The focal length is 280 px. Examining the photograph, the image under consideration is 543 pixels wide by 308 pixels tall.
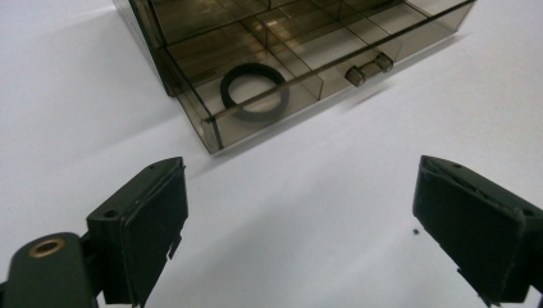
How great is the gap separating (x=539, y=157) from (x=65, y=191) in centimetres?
27.8

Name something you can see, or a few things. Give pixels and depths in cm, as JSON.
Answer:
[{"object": "wall", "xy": [279, 100], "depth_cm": 15.9}, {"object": "small latch", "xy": [369, 68], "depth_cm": 18.3}]

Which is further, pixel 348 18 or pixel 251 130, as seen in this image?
pixel 348 18

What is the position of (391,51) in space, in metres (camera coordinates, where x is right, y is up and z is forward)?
(0.083, 0.071, 0.192)

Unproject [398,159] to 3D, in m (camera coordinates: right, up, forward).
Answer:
(0.076, -0.003, 0.166)

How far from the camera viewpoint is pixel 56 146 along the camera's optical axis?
6.62 inches

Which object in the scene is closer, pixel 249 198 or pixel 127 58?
pixel 249 198

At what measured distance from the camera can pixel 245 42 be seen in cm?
19.8

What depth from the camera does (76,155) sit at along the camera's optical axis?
165 millimetres

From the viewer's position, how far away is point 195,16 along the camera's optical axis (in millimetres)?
158

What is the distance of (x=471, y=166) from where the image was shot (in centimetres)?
16.4

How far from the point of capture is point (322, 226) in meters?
0.143

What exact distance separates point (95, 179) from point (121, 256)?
11.8 centimetres

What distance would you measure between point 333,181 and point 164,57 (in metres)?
0.124

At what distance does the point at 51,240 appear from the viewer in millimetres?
60

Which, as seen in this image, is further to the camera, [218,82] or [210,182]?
[218,82]

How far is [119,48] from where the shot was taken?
221 mm

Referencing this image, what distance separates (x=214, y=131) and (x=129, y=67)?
11.2 cm
